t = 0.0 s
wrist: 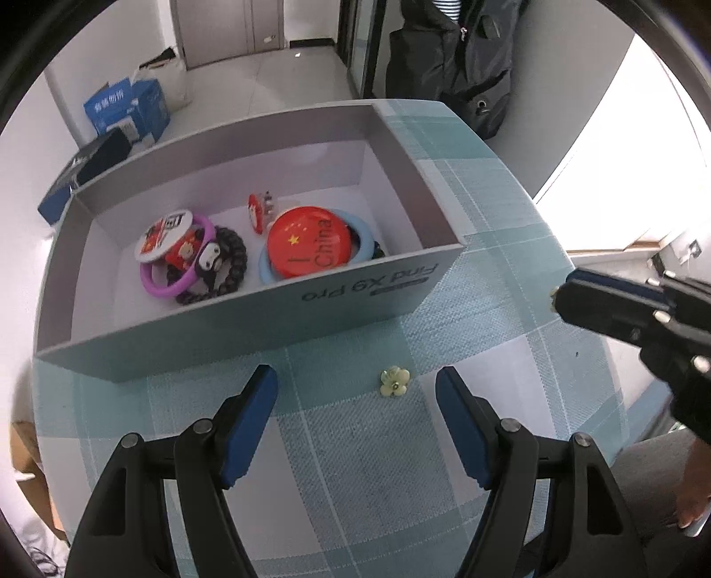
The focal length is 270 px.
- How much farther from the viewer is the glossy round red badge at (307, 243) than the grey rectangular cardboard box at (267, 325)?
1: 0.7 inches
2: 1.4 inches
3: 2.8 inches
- 2: 1.4 inches
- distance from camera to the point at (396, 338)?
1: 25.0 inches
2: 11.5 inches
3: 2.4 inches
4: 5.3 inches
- 4: 5.3 inches
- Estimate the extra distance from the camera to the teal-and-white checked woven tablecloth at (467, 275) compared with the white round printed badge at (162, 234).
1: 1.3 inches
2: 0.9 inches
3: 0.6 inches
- 1: 1.3 inches
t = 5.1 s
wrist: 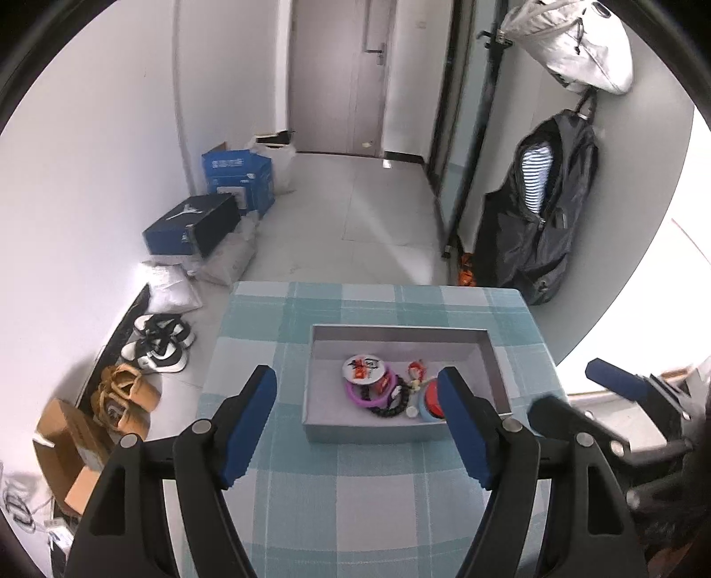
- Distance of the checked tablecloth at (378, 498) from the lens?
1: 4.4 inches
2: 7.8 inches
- 2: 7.8 inches
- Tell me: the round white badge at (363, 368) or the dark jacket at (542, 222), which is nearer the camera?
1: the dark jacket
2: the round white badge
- 2: the round white badge
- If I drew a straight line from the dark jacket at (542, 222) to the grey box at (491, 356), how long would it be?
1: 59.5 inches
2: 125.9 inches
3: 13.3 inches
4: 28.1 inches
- 3: 13.3 inches
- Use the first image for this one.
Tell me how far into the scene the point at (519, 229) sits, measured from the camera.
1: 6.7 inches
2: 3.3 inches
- 1: 6.7 inches
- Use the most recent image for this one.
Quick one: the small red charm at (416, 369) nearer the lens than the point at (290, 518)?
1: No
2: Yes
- 1: No
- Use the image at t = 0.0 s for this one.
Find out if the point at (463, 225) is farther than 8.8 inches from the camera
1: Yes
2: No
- 2: No
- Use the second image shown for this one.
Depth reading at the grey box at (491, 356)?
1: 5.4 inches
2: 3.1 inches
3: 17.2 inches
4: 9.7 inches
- 4: 9.7 inches
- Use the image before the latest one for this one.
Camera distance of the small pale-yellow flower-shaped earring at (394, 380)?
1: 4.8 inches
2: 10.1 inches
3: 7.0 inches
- 1: 4.8 inches
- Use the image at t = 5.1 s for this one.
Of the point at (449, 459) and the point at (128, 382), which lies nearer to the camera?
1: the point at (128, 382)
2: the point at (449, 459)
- 2: the point at (449, 459)
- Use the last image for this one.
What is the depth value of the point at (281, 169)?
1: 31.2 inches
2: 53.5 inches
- 2: 53.5 inches
